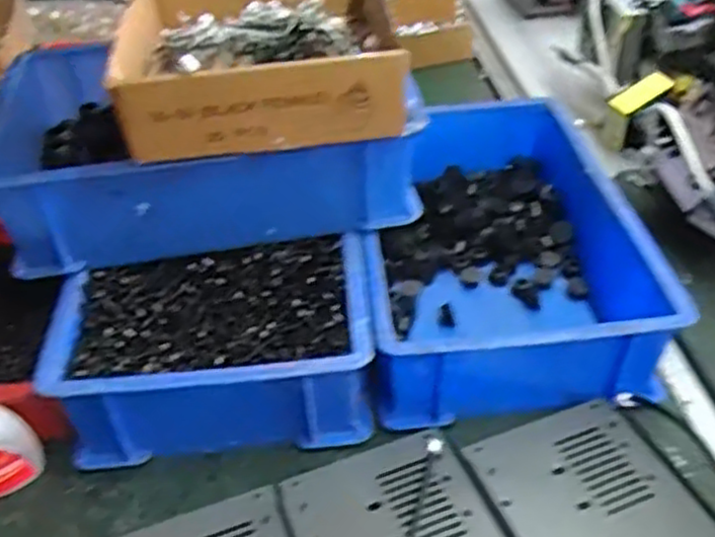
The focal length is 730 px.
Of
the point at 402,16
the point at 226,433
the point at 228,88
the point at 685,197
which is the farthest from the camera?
the point at 402,16

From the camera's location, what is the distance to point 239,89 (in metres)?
0.425

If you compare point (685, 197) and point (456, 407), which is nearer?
point (456, 407)

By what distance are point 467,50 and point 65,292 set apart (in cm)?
65.3

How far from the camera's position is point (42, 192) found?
0.446 m

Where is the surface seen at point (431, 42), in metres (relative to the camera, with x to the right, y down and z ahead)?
(0.095, -0.288, 0.931)

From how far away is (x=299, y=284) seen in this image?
1.684ft

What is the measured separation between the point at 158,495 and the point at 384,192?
25.1 centimetres

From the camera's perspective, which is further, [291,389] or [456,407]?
[456,407]

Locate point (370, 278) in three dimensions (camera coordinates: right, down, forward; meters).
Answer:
(0.009, 0.006, 0.493)

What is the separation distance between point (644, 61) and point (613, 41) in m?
0.041

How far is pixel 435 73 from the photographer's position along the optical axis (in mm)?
936

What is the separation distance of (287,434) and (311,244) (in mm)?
134

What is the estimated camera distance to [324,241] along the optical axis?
1.722 ft

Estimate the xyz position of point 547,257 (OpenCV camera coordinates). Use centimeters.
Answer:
(16.1, -0.9, 62.1)

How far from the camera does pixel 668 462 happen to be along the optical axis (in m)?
0.460

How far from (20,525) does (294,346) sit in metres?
0.203

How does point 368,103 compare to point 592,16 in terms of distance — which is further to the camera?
point 592,16

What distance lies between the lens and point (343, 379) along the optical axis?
1.474ft

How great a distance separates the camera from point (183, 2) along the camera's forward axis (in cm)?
60.4

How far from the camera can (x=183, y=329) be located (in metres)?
0.497

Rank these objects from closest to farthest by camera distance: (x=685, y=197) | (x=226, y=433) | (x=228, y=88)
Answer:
(x=228, y=88)
(x=226, y=433)
(x=685, y=197)

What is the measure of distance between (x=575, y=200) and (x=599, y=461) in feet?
0.792
